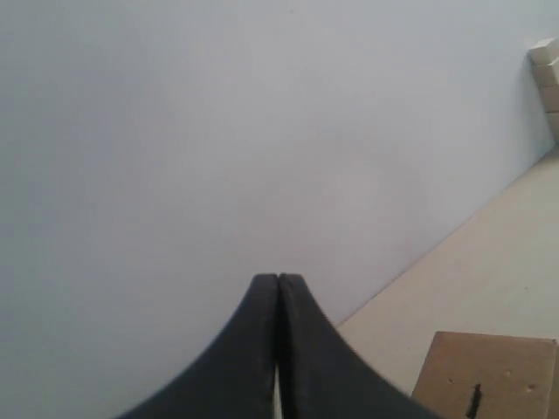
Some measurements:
[INFO] sensor-to-point at [84, 200] distance: 61.9 cm
[INFO] d(the point at [554, 363], the point at [84, 200]): 60.0 cm
[INFO] lens-to-point at [554, 363] distance: 42.2 cm
[INFO] camera depth of the point at [147, 282]: 67.1 cm
